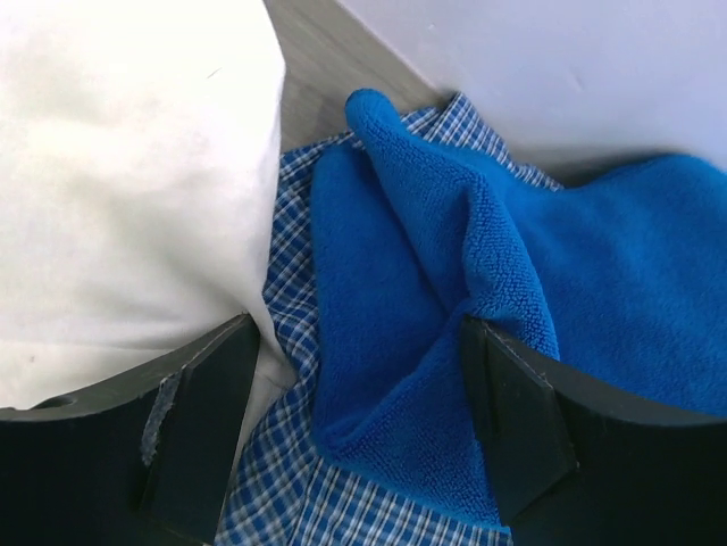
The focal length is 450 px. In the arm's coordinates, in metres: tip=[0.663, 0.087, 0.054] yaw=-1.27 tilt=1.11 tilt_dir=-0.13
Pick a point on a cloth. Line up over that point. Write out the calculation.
Cloth: at (602, 273)
Spot straight below the gripper: (356, 326)
Offset right in the picture ≈ 0.095 m
Offset up in the picture ≈ 0.021 m
Picture right, in the arm's axes = (cos(yaw), sin(yaw)) = (cos(-1.27), sin(-1.27)) = (0.296, -0.955)
Picture up, in the arm's axes = (-sin(yaw), cos(yaw)) = (0.955, 0.296)
Move = offset right × picture right + offset up × picture up = 0.095 × (0.296, -0.955) + 0.021 × (0.955, 0.296) = (0.048, -0.085) m
New position = tip + move = (0.663, 0.087) + (0.048, -0.085) = (0.711, 0.002) m
Length of the move = √(0.048² + (-0.085)²) = 0.098 m
Lined up before moving (within 0.02 m)? 0.098 ≥ 0.02, so no
